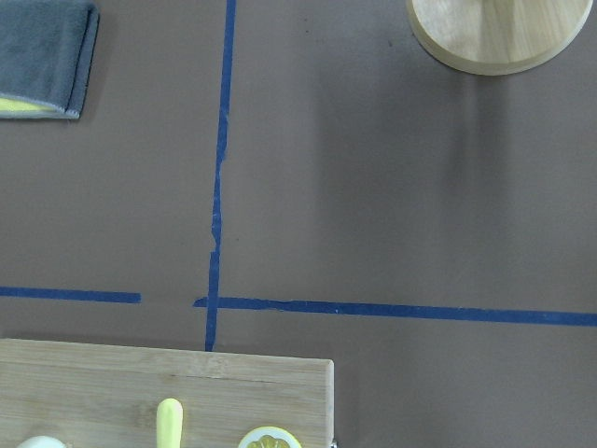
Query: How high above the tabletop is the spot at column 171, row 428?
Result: Around 0.027 metres.
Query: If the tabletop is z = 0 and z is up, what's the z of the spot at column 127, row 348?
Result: Around 0.016 metres.
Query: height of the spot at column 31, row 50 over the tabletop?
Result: Around 0.016 metres.
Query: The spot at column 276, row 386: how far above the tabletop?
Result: Around 0.016 metres.
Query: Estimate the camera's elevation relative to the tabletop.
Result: Around 0.374 metres.
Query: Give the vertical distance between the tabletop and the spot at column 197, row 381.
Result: Around 0.017 metres.
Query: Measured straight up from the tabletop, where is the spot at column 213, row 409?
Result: Around 0.017 metres.
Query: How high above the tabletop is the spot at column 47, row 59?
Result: Around 0.016 metres.
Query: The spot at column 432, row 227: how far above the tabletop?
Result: Around 0.000 metres.
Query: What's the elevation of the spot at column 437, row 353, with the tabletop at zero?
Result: Around 0.000 metres.
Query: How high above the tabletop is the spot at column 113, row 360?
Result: Around 0.017 metres.
